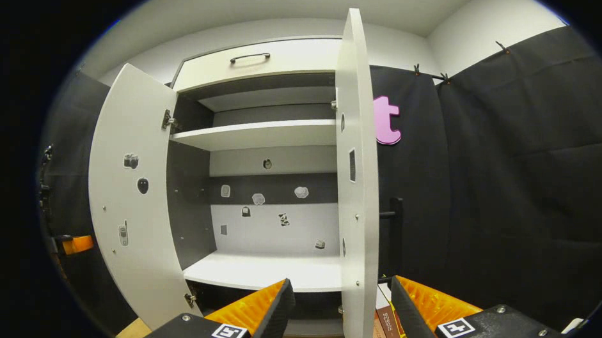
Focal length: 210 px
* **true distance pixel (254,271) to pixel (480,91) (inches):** 22
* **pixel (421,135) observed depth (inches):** 15
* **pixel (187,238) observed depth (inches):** 10
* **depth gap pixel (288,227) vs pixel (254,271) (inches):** 3
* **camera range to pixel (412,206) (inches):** 15
